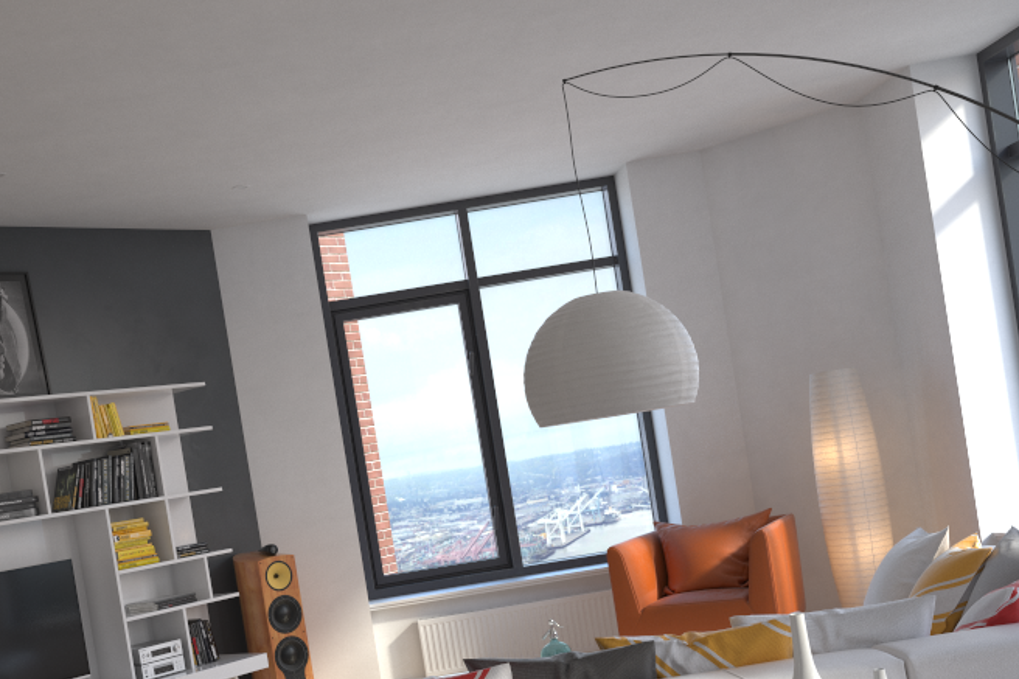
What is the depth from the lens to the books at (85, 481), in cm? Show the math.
Opposite edges: (86, 460), (88, 507)
Physical size parallel to the image plane ≈ 25.0 cm
Size in the image = √((88 − 86)² + (507 − 460)²) = 47 px
Focal length ≈ 1380 px
Distance from the camera = focal length × physical size ÷ size in the image = 1380 × 25.0 ÷ 47 = 734.0 cm
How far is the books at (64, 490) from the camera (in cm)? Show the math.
Opposite edges: (66, 466), (66, 510)
Physical size parallel to the image plane ≈ 23.3 cm
Size in the image = 510 − 466 = 44 px
Distance from the camera = focal length × physical size ÷ size in the image = 1380 × 23.3 ÷ 44 = 730.8 cm
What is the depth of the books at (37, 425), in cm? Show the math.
Opposite edges: (4, 427), (70, 421)
Physical size parallel to the image plane ≈ 34.9 cm
Size in the image = √((70 − 4)² + (427 − 421)²) = 66 px
Distance from the camera = focal length × physical size ÷ size in the image = 1380 × 34.9 ÷ 66 = 729.7 cm
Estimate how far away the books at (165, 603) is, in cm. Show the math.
Opposite edges: (126, 611), (196, 596)
Physical size parallel to the image plane ≈ 39.7 cm
Size in the image = √((196 − 126)² + (611 − 596)²) = 72 px
Distance from the camera = focal length × physical size ÷ size in the image = 1380 × 39.7 ÷ 72 = 760.9 cm
